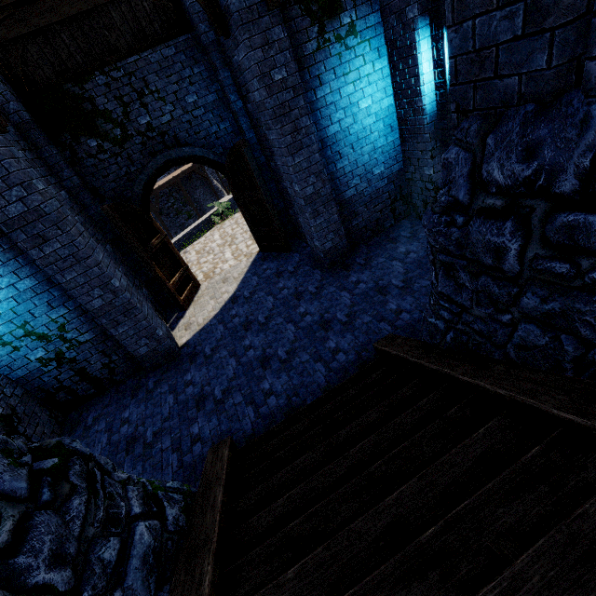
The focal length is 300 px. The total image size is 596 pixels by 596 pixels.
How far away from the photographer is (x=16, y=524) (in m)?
1.88

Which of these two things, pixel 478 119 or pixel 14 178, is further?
pixel 14 178

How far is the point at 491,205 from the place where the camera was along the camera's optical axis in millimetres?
2252

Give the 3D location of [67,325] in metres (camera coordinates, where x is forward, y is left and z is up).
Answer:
(6.44, 4.98, -0.59)

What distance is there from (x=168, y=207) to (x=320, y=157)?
2553 centimetres

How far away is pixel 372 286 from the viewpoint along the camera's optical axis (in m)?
6.90

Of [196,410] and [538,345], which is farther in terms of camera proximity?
[196,410]

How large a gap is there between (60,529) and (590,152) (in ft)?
13.6

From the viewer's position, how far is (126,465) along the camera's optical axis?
546 centimetres

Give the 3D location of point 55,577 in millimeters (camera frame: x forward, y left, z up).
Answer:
(1838, 1496, -1726)

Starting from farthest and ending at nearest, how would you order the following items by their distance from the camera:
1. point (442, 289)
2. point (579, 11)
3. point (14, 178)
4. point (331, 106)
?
point (331, 106) > point (14, 178) > point (442, 289) > point (579, 11)

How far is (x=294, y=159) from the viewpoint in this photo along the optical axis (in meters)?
6.51

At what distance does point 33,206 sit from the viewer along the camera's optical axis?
5.15 metres

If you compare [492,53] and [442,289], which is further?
[442,289]

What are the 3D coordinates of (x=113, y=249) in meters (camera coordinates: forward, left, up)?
(8.15, 5.05, 1.34)

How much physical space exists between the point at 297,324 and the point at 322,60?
557 cm

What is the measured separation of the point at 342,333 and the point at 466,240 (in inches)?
147

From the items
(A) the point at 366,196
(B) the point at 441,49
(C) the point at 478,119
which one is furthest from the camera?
(A) the point at 366,196

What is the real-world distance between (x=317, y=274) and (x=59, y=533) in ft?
22.5

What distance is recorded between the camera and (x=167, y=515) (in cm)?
290

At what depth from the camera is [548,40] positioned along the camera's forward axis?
1.73m

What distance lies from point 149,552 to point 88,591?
1.86 ft

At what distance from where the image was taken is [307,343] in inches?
245
